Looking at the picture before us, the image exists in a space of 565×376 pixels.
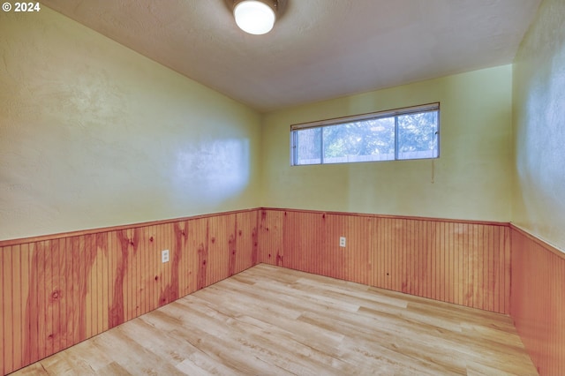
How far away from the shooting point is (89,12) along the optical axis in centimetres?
161

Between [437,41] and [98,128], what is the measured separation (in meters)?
2.77

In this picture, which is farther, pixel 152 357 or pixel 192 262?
pixel 192 262

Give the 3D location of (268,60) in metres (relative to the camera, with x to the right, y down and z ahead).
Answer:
(-0.13, -1.18, 2.16)

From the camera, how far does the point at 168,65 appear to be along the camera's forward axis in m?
2.30

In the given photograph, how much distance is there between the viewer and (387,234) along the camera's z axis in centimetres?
272

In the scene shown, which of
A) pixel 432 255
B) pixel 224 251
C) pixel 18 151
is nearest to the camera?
pixel 18 151

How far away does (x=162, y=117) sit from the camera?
2311 mm

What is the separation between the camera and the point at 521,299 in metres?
1.84

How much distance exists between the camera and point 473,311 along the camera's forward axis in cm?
223

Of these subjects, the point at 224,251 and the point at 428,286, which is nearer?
the point at 428,286

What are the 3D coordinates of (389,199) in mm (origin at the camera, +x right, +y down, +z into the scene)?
(1257, 129, 2727)

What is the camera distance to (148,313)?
2154mm

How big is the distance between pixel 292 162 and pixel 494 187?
2.28 meters

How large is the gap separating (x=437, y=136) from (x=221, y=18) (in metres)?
2.34

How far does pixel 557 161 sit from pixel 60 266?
3160mm

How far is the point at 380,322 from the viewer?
2033mm

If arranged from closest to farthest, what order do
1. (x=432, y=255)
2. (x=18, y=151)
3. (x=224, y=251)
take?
(x=18, y=151) < (x=432, y=255) < (x=224, y=251)

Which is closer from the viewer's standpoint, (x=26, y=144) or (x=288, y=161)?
(x=26, y=144)

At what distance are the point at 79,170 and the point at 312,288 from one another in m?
2.49

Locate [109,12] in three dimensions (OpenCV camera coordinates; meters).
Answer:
(-1.19, -1.20, 1.60)

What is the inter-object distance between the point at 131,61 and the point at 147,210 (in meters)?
1.34

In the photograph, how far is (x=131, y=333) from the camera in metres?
1.86
